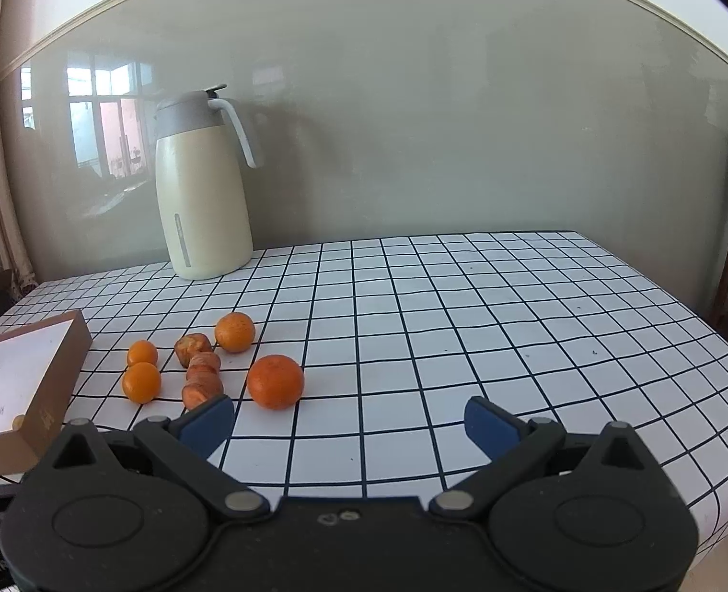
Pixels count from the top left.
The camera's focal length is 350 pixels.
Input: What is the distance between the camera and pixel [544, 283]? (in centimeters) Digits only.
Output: 40.4
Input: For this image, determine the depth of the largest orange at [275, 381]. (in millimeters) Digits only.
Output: 237
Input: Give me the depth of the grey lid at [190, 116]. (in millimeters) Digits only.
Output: 391
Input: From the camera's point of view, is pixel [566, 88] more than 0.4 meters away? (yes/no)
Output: Yes
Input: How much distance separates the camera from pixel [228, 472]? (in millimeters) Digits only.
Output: 198
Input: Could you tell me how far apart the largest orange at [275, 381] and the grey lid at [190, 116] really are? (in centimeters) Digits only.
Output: 37.5
